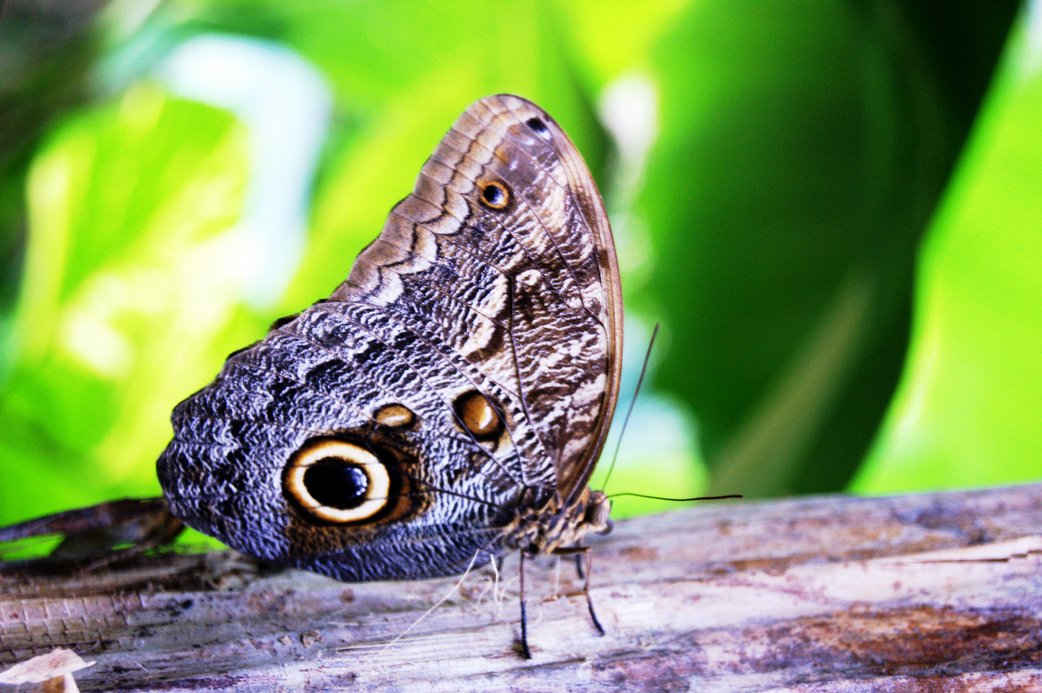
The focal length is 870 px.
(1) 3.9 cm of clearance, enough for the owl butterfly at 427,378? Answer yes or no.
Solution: No.
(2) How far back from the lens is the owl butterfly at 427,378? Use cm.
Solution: 14.5 cm.
